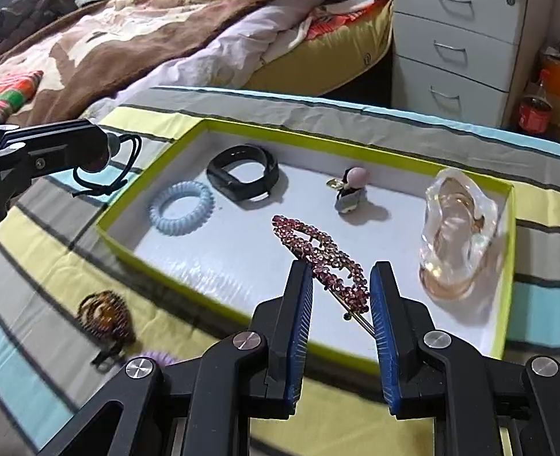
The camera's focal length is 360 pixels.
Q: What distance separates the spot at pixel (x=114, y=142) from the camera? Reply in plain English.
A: The distance from the camera to the spot at pixel (x=114, y=142) is 6.3 in.
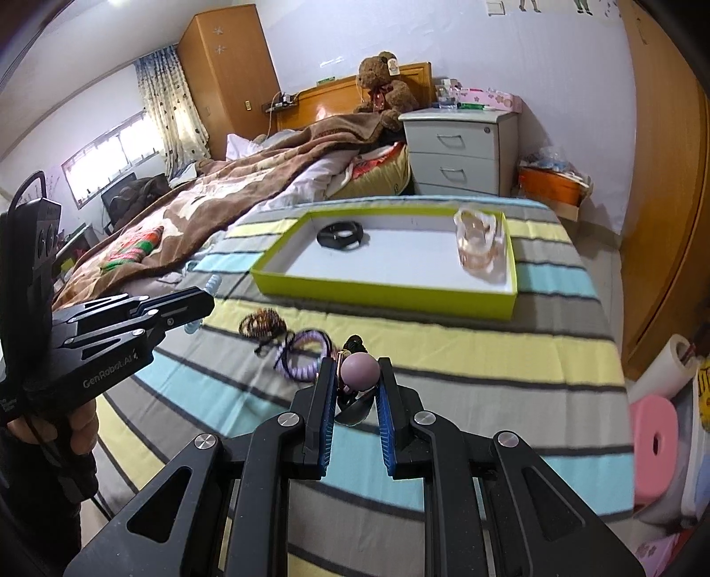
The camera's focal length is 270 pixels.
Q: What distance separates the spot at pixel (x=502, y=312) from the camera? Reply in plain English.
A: The distance from the camera to the spot at pixel (x=502, y=312) is 8.0 in.
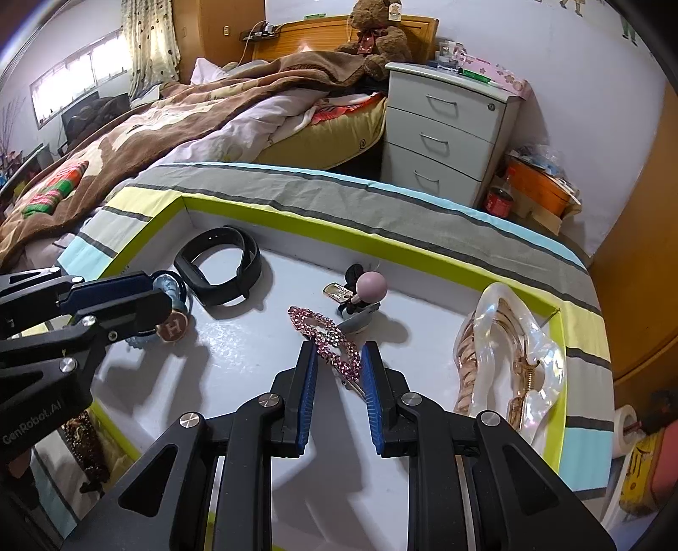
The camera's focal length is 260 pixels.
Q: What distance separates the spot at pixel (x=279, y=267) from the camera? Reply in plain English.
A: The distance from the camera to the spot at pixel (x=279, y=267) is 6.4 in.
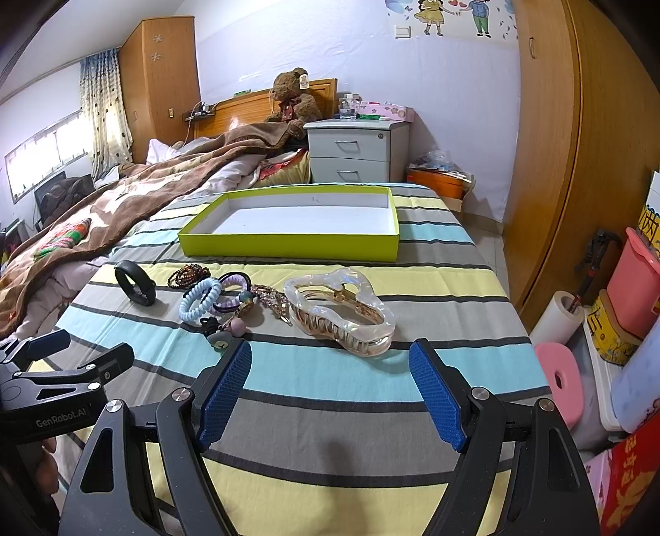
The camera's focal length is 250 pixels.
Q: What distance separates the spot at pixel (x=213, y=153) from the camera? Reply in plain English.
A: The distance from the camera to the spot at pixel (x=213, y=153) is 41.2 in.
